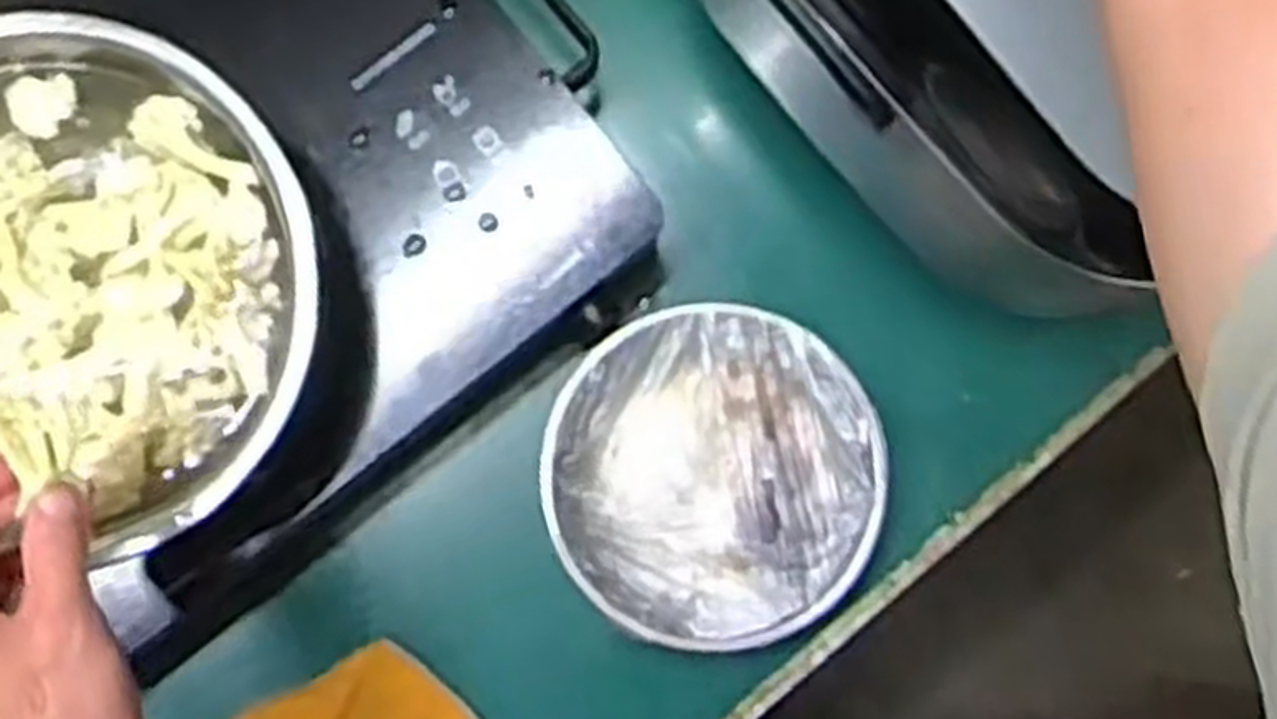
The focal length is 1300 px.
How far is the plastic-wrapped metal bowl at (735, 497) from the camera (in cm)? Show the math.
Opposite edges: (713, 301), (713, 652)
True size ≈ 18.0 cm
Size in pixels = 652 − 301 = 351 px
Depth = focal length × true size / size in pixels = 1300 × 18.0 / 351 = 66.7 cm
